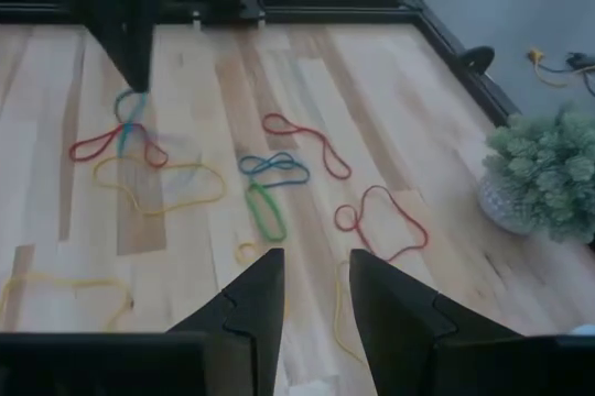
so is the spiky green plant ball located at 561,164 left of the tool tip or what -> Nope
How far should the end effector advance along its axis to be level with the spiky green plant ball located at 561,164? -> 0.236 meters
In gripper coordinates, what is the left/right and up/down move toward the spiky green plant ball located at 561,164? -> 0.255 meters right and 0.032 meters down
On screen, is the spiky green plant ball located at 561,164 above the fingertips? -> Yep
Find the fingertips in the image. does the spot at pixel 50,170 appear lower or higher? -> Higher
